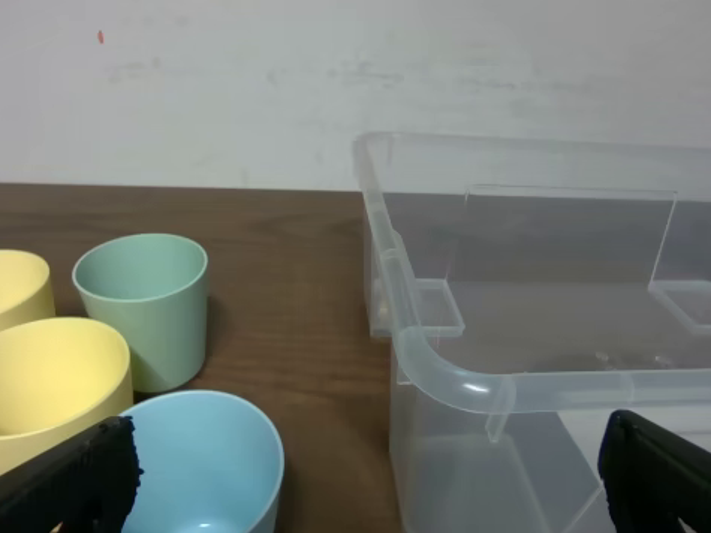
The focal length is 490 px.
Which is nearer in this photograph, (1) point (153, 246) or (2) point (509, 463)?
(2) point (509, 463)

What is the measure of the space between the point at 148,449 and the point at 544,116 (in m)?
0.548

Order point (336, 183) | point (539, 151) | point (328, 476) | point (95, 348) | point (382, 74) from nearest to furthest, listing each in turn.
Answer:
point (95, 348)
point (328, 476)
point (539, 151)
point (382, 74)
point (336, 183)

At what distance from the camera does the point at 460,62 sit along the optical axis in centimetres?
53.5

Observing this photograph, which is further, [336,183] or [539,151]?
[336,183]

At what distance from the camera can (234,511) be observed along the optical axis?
0.231 metres

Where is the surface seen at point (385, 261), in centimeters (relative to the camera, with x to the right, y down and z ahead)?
(1.3, -0.2, 21.2)

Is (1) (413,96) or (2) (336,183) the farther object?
(2) (336,183)

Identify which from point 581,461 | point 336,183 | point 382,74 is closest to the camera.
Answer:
point 581,461

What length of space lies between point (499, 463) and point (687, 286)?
38.6cm

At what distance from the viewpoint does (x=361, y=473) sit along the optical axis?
0.277 meters

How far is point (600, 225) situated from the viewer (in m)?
0.426

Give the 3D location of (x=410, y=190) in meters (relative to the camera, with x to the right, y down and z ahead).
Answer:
(0.044, -0.060, 0.384)

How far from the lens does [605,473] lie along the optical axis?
96 mm

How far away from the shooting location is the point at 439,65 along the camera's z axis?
0.536 meters

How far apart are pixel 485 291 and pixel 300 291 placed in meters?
0.166

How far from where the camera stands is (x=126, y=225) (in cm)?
50.5

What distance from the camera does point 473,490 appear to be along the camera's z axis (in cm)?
19.7

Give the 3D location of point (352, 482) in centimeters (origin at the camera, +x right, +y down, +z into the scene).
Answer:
(-0.2, 12.1, 27.2)

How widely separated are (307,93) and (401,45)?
115mm

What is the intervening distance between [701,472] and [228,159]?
56.8 cm

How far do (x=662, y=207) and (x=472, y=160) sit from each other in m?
0.185

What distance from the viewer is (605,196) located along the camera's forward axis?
1.349 ft
